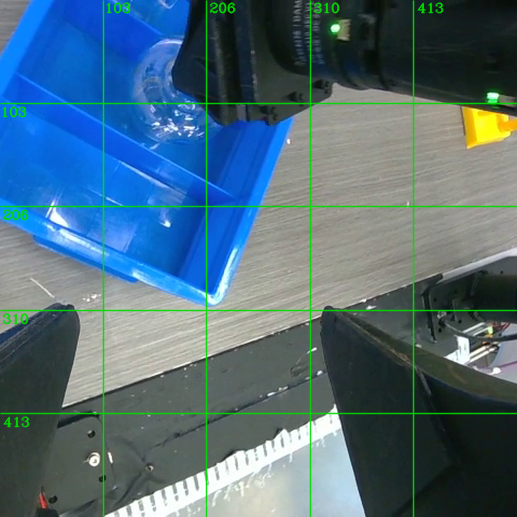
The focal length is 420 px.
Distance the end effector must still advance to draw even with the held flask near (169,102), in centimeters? approximately 20.0 cm
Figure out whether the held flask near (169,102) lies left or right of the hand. left
